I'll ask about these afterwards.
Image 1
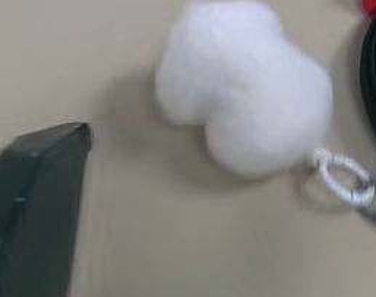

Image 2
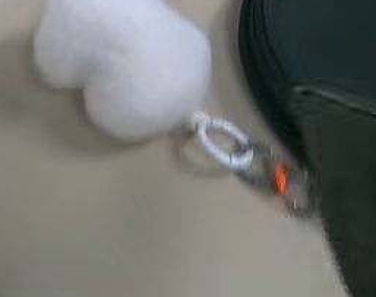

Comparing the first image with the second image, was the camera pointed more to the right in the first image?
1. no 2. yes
1. no

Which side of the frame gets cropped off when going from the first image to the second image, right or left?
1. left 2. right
1. left

